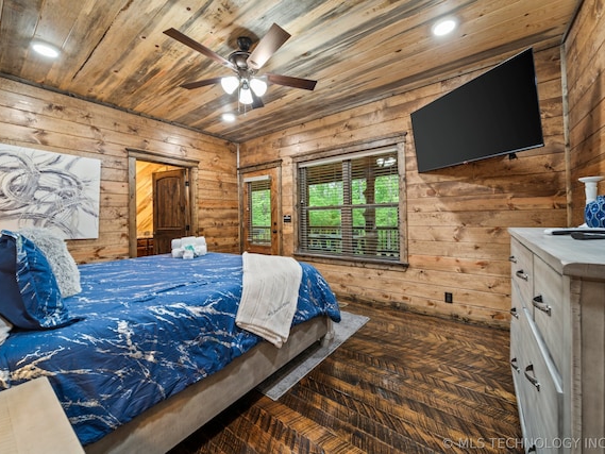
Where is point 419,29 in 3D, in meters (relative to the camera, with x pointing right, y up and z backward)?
(0.98, 1.66, -2.17)

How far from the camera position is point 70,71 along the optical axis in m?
2.76

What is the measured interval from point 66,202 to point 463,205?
14.9 ft

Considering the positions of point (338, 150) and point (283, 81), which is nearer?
point (283, 81)

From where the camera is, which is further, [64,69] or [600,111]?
[64,69]

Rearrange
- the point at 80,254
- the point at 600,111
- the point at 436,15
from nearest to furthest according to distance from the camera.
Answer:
the point at 600,111 < the point at 436,15 < the point at 80,254

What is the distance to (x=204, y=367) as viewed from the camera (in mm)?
1361

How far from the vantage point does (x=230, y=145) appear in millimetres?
4985

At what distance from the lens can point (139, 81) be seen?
2.94m

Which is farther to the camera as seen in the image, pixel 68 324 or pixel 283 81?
pixel 283 81

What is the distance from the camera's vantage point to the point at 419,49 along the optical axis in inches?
95.9

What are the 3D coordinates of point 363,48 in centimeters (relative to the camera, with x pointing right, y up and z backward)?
(57, 166, -242)

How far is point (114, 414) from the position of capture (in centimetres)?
104

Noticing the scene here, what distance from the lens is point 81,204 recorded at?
323 centimetres

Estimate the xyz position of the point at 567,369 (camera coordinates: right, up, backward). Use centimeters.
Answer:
(64, -34, -62)

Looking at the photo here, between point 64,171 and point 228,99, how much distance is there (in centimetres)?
209

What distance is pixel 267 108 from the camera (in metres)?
3.71

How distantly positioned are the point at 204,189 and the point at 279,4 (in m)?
3.22

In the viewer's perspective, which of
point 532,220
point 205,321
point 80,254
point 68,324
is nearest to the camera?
point 68,324

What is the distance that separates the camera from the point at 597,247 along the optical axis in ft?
2.56

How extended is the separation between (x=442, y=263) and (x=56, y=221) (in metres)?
4.48

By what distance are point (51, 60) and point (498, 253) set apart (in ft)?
15.8

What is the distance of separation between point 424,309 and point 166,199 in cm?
445
